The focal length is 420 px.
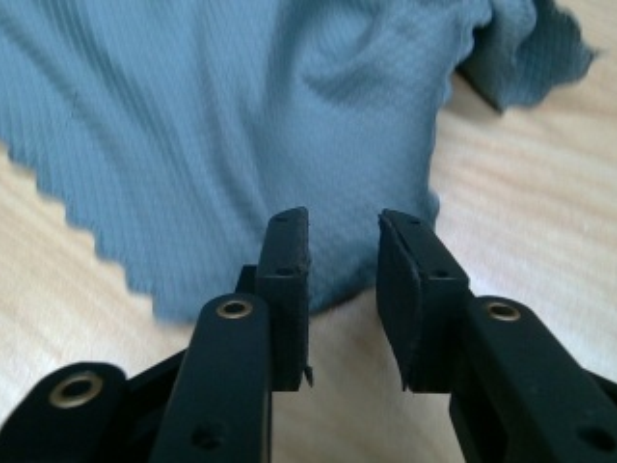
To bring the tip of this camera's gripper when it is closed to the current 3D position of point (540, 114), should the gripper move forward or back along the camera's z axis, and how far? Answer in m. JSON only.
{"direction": "forward", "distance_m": 0.026}

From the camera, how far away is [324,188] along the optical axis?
0.105 metres

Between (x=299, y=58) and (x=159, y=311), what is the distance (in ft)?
0.266

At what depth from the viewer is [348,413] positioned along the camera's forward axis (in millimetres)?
101

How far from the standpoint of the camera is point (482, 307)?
67 millimetres

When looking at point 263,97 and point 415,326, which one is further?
point 263,97

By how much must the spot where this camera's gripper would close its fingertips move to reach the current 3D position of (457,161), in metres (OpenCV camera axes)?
(0.037, -0.028, 0.018)

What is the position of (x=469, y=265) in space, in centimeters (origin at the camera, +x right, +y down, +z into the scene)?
(4.5, 0.9, 11.7)

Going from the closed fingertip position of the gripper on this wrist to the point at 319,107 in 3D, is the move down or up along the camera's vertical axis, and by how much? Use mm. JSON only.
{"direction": "up", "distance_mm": 41}

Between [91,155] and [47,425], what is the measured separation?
8.4 cm

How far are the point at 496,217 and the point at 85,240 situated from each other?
118 mm

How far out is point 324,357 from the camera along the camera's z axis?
0.347ft

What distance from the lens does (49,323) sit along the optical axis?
108 mm

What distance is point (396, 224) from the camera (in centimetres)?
8.6

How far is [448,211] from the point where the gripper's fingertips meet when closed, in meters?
0.036

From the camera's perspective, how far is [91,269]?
11.4cm

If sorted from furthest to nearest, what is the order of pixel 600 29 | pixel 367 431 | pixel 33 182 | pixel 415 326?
pixel 600 29 > pixel 33 182 > pixel 367 431 > pixel 415 326

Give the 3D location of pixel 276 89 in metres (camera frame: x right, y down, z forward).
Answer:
(-0.009, -0.039, 0.116)

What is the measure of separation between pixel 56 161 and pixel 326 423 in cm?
10.8

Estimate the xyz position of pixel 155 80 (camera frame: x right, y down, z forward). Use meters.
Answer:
(-0.044, -0.044, 0.120)

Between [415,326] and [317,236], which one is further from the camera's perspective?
[317,236]

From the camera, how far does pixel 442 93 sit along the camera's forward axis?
0.109 meters

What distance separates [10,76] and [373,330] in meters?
0.142

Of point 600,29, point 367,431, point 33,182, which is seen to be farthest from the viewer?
point 600,29

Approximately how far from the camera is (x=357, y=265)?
9.8 cm

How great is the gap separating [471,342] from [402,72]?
77 mm

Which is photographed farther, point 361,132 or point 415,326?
point 361,132
